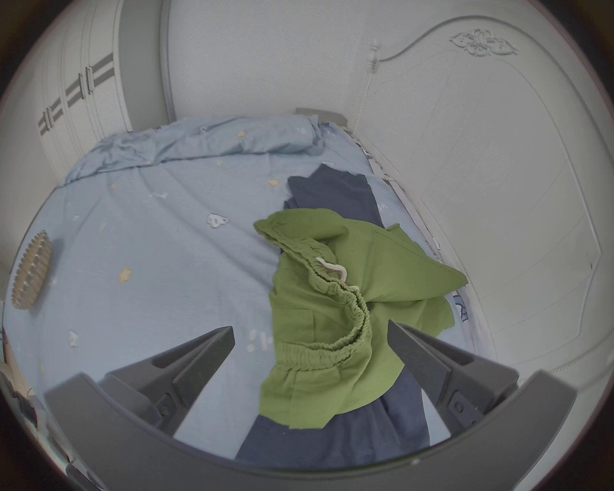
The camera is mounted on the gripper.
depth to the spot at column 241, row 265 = 27.7 centimeters
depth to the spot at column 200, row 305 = 22.4 centimeters
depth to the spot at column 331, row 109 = 118.1 centimeters
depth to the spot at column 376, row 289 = 23.2 centimeters
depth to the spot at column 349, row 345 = 15.0 centimeters
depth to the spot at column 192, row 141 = 47.1 centimeters
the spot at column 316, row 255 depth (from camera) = 21.9 centimeters
